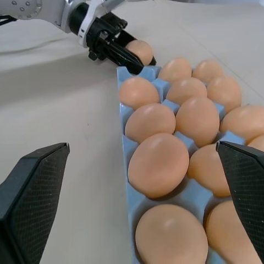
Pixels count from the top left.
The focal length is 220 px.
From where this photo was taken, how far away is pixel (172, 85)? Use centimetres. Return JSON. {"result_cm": 24.1}
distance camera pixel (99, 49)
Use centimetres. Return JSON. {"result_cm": 31.0}
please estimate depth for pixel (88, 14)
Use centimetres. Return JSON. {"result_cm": 29.6}
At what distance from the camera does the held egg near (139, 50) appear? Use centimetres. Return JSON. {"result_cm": 31.1}
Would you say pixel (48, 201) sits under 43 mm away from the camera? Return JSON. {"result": false}
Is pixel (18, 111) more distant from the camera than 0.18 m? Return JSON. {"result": true}
